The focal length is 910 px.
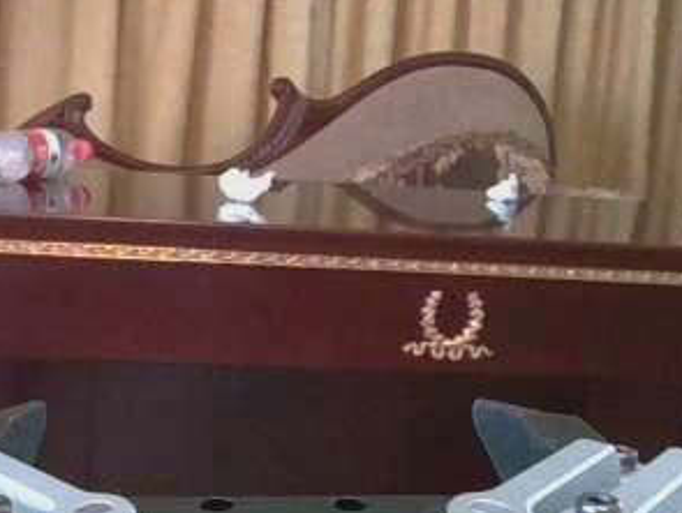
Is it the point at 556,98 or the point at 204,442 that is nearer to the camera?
the point at 204,442

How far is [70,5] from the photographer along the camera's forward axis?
284.3cm

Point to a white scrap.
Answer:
(241, 183)

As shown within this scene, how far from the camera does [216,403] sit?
1402 mm

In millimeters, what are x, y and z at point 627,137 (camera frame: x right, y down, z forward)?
(1002, -425, 3361)

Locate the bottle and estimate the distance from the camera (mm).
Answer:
(26, 153), 1082 mm

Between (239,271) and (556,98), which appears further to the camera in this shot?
(556,98)

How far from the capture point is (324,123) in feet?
8.441

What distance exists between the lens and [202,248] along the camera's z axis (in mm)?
926

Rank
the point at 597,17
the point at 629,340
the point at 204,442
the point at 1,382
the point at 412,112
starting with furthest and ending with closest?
the point at 597,17
the point at 412,112
the point at 204,442
the point at 1,382
the point at 629,340

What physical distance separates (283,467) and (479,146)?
1.223 m

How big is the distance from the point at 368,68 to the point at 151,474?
1.987 m

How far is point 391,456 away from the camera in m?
1.471

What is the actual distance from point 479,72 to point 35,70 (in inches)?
55.15

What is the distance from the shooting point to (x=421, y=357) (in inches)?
39.55

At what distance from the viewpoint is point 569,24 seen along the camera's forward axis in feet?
10.725

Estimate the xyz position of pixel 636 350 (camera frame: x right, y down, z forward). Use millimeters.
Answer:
(321, 101, 1059)

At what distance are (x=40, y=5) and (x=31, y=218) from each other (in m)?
2.192

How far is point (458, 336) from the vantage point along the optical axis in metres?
1.010
